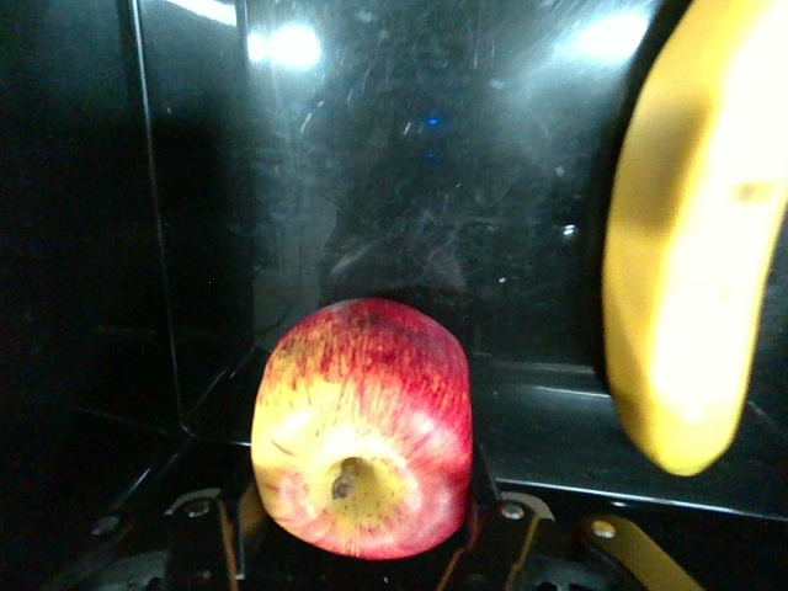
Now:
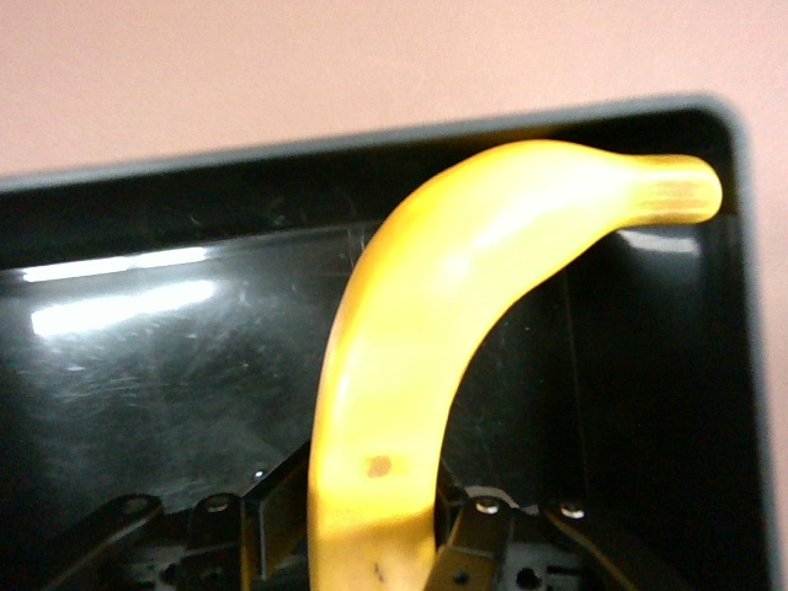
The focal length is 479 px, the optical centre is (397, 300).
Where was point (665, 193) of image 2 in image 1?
out of view
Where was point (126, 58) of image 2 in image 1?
out of view
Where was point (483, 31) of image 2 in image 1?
out of view
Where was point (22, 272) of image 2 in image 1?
out of view
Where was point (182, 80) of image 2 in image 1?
out of view
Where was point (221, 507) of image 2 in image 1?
on the gripper
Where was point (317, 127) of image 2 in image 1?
out of view
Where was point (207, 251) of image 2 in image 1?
out of view
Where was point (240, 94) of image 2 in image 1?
out of view
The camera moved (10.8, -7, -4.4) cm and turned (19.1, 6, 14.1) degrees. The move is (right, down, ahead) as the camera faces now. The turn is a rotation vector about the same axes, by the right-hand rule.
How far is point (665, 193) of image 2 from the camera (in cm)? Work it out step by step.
In image 1: out of view, so can't triangulate
Depth ≈ 11.9 cm
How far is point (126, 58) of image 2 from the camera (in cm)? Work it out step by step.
In image 1: out of view, so can't triangulate
Depth ≈ 20.2 cm
